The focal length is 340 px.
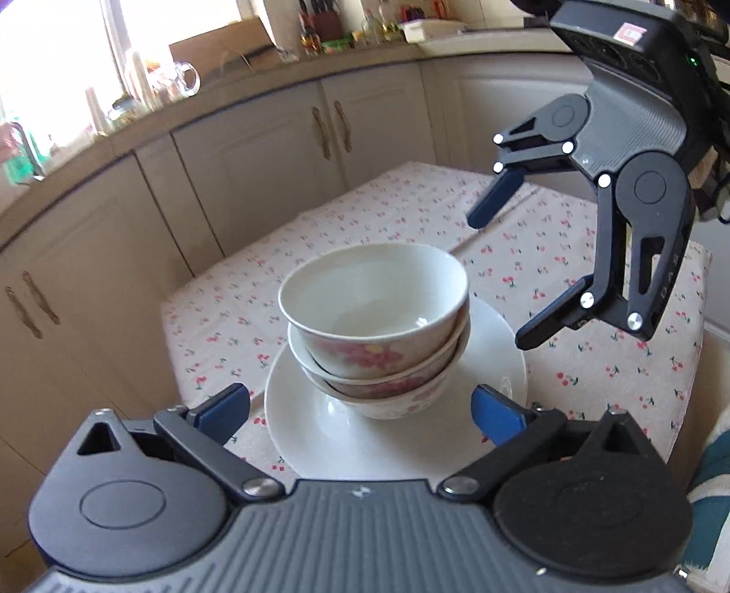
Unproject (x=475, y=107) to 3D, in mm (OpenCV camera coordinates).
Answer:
(328, -570, 815)

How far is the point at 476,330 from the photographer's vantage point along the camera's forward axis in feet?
0.82

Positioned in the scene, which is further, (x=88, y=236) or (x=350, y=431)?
(x=88, y=236)

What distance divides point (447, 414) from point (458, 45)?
899mm

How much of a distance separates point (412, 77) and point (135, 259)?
2.959 ft

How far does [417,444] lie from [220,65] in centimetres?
118.4

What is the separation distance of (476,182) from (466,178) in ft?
0.09

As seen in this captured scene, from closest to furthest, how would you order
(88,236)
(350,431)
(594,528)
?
1. (594,528)
2. (350,431)
3. (88,236)

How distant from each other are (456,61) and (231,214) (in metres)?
0.74

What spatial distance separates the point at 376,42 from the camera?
36.71 inches

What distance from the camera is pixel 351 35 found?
3.143 ft

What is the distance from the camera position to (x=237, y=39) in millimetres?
840

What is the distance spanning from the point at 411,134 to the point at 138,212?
793 mm

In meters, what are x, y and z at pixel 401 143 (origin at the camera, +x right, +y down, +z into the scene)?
(0.121, -0.489, 0.933)

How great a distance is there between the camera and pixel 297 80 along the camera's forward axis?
62.7cm

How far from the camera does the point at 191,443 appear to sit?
0.236 ft

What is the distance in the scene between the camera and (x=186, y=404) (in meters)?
0.30

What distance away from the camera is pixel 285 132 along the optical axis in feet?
2.33

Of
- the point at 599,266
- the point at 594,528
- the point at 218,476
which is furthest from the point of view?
the point at 599,266

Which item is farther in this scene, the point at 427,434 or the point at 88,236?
the point at 88,236

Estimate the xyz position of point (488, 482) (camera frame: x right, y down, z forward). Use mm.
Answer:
(26, 35, 59)

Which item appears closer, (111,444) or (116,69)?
(111,444)

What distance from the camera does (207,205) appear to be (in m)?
0.67
